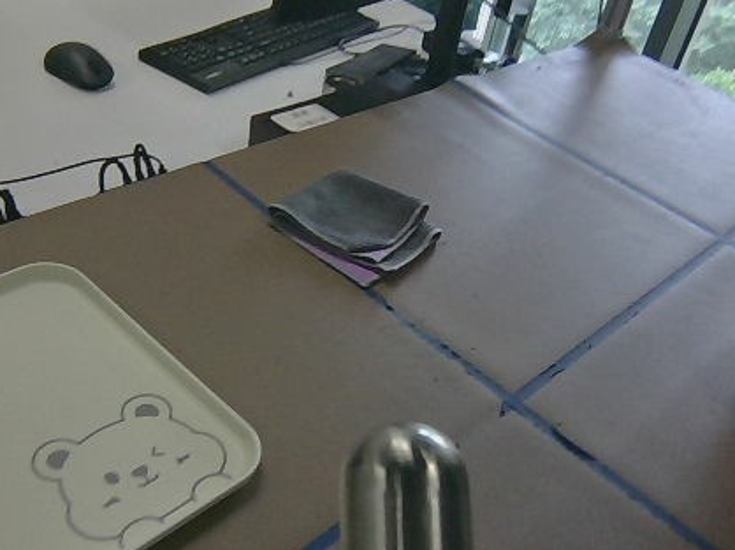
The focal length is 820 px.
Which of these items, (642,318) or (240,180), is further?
(240,180)

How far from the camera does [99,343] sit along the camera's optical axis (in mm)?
577

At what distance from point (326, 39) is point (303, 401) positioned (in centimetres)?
73.2

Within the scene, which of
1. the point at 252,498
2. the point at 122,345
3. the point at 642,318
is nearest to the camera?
the point at 252,498

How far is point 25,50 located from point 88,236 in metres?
0.541

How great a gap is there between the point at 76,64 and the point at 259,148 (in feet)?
1.232

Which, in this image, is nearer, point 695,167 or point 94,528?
point 94,528

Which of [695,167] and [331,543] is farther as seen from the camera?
[695,167]

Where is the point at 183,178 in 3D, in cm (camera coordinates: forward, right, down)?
(73.6, -16.5, -8.7)

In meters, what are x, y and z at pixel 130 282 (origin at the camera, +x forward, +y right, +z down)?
(0.631, -0.183, 0.005)

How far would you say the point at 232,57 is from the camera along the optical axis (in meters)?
1.090

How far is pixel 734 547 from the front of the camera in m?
0.528

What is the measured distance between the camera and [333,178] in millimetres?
757

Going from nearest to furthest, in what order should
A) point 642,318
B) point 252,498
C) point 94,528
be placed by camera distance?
point 94,528, point 252,498, point 642,318

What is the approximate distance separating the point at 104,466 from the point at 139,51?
0.732m

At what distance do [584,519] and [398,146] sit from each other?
1.384ft

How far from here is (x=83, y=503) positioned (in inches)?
19.02

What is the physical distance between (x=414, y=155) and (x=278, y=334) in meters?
0.280

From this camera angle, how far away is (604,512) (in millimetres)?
534

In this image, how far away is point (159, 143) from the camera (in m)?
0.953

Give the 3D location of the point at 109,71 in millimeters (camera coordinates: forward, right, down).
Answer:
(1040, -327, -259)

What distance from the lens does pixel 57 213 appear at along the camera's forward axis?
0.680 metres

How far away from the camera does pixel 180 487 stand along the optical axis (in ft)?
1.640
